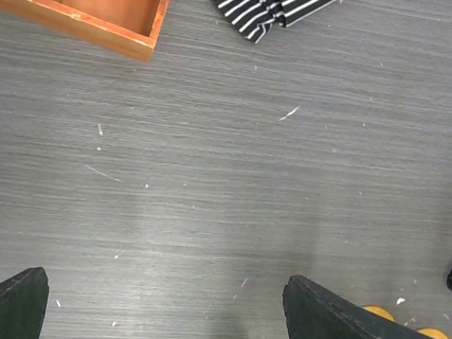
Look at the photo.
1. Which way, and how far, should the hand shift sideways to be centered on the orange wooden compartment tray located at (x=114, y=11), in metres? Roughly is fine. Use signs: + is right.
-0.05
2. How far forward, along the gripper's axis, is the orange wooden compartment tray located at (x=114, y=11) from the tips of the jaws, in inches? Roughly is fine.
12
